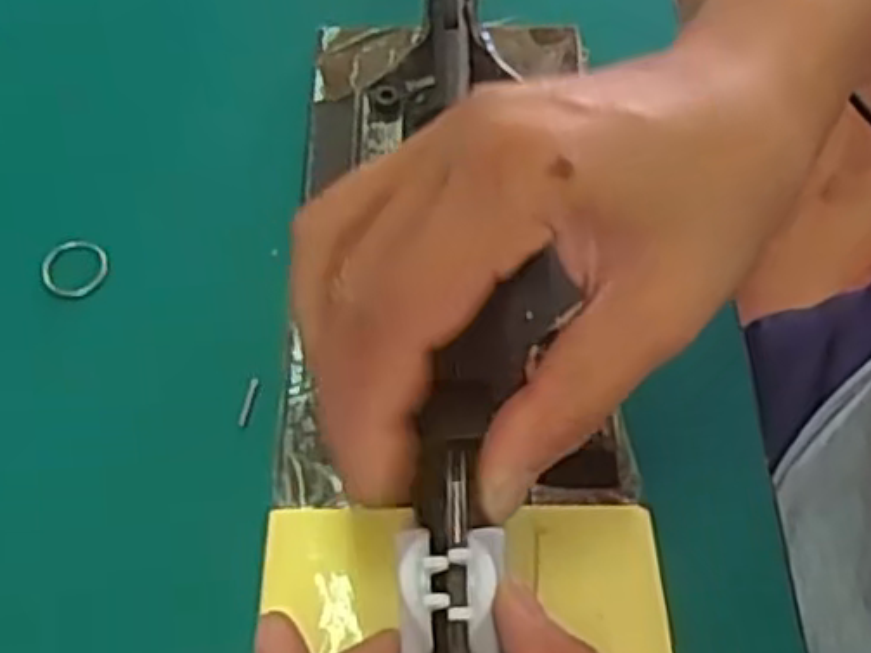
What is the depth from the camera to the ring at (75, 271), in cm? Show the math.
Opposite edges: (40, 271), (109, 271)
Physical size parallel to the image plane ≈ 2.3 cm
Apparent size = 109 − 40 = 69 px
Focal length ≈ 1100 px
Distance from the camera = focal length × physical size / apparent size = 1100 × 2.3 / 69 = 36.7 cm
